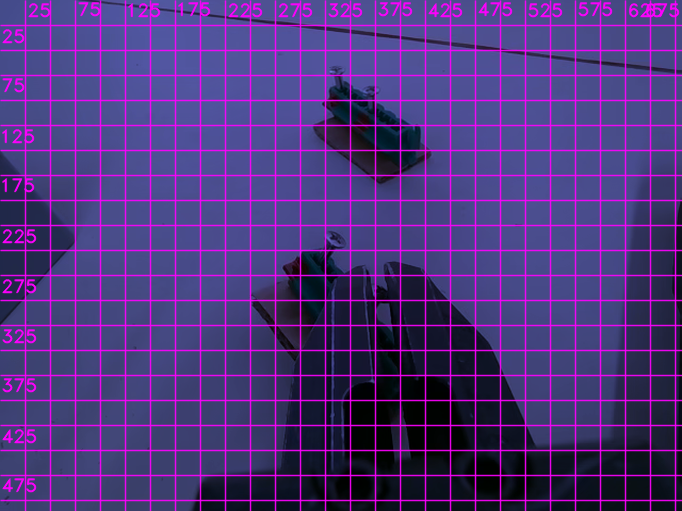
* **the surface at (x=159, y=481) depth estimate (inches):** 4
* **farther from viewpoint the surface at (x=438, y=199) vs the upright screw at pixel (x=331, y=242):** surface at (x=438, y=199)
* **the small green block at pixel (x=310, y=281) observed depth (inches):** 4
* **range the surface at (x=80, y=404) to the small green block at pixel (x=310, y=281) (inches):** 3
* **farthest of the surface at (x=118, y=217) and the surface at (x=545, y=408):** surface at (x=118, y=217)
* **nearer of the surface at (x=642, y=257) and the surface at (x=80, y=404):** surface at (x=80, y=404)
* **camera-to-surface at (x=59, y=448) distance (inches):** 4
